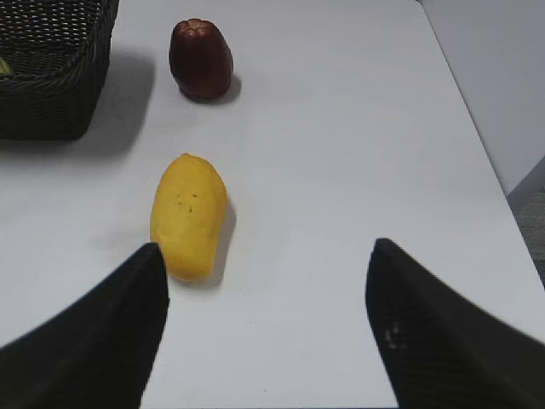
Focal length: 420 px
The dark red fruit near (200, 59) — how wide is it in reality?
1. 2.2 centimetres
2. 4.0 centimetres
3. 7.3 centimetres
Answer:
3.
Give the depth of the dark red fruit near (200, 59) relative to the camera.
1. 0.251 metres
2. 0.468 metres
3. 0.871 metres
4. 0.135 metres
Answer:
2.
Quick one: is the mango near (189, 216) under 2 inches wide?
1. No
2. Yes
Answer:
1.
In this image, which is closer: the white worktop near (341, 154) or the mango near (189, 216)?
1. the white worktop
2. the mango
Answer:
2.
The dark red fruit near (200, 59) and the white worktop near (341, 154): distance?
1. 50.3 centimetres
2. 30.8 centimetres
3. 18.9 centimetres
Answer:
3.
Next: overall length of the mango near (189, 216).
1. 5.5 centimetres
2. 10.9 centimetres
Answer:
2.
